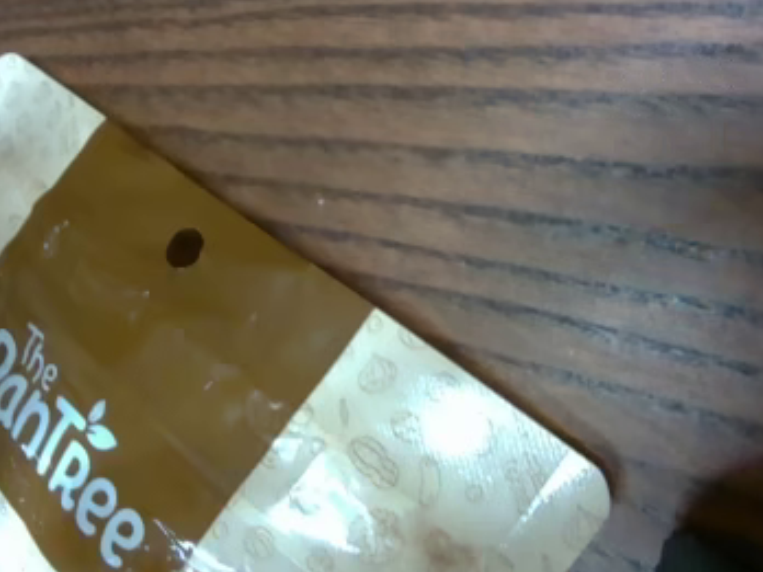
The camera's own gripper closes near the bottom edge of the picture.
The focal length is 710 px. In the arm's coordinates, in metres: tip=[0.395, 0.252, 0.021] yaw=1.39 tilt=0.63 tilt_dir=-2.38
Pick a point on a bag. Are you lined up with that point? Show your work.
Bag: pixel (215, 435)
Going straight down, the gripper lands at: (386, 509)
Gap right in the image ≈ -0.031 m
Gap up in the image ≈ 0.010 m
Image right, in the arm's axes = (cos(yaw), sin(yaw)) = (cos(1.39), sin(1.39)) = (0.180, 0.984)
Image up, in the arm's axes = (-sin(yaw), cos(yaw)) = (-0.984, 0.180)
Move = gap right * image right + gap up * image up = -0.031 * (0.180, 0.984) + 0.010 * (-0.984, 0.180) = (-0.015, -0.029) m
Goal = tip + move = (0.395, 0.252) + (-0.015, -0.029) = (0.380, 0.223) m
Length of the move = sqrt((-0.015)^2 + (-0.029)^2) = 0.033 m
Lined up (within 0.02 m)? 0.033 >= 0.02, so no
